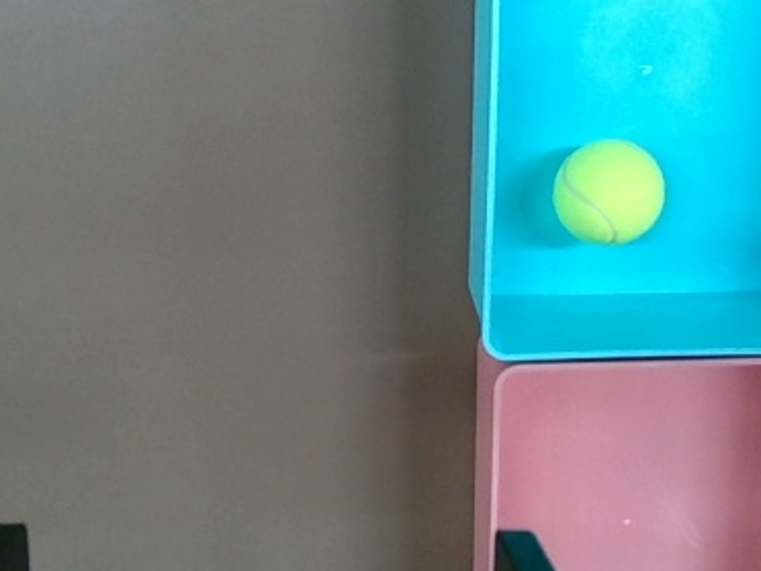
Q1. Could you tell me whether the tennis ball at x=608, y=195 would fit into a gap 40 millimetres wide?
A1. no

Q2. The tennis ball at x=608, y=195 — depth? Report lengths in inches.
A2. 18.5 inches

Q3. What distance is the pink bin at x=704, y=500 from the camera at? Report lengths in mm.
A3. 580 millimetres

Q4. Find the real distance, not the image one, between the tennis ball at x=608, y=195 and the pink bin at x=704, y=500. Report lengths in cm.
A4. 26.7 centimetres

